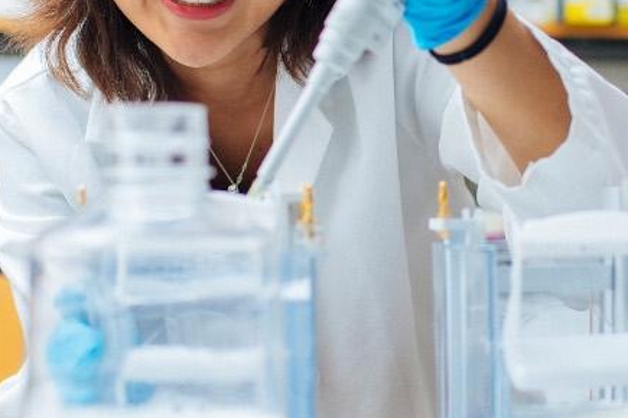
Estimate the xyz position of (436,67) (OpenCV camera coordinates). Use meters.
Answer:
(0.14, -0.16, 1.38)

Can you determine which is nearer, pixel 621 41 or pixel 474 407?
pixel 474 407

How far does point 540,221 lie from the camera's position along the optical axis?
73 centimetres

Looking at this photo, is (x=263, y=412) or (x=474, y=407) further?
(x=474, y=407)

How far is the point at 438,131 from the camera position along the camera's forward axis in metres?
1.40

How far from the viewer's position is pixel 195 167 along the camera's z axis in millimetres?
640

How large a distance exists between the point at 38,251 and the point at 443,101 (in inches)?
30.0

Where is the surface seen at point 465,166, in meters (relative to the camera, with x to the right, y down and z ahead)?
(0.14, -0.04, 1.16)

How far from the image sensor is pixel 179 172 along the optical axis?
0.63m

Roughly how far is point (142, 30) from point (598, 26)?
2.25 meters

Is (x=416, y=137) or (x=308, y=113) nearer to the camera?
(x=308, y=113)

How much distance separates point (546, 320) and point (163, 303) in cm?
24

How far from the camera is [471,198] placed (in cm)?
100

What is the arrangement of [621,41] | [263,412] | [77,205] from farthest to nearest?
[621,41], [77,205], [263,412]

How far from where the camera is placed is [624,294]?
757 millimetres

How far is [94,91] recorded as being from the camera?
1391mm

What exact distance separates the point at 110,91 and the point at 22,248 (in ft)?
0.93

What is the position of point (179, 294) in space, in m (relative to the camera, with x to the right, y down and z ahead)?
(-0.07, 0.05, 0.68)

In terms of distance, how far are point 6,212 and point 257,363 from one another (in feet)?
2.40

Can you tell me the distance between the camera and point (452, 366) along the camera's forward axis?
0.83 meters

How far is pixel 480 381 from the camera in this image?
81 centimetres

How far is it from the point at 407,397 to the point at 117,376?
24.6 inches

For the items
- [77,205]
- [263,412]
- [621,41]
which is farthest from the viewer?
[621,41]
